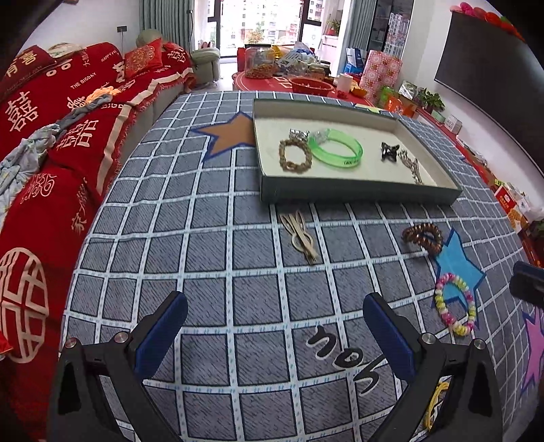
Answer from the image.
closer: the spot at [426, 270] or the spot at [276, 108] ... the spot at [426, 270]
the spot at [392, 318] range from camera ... 0.078 m
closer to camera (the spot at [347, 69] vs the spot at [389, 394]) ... the spot at [389, 394]
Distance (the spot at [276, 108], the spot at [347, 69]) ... 3.168 m
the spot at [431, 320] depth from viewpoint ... 0.139 m
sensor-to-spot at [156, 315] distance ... 0.078 m
